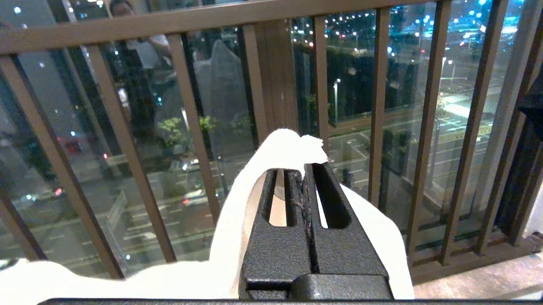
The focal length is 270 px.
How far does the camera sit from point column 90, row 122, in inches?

I'd say 19.3 in.

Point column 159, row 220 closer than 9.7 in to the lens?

No.

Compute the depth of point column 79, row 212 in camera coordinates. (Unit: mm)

I'd estimate 556 mm.

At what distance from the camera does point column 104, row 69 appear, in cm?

Roughly 45.4 cm from the viewpoint.

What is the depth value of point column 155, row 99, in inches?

Roughly 19.7 in.

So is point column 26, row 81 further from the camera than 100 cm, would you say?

No.

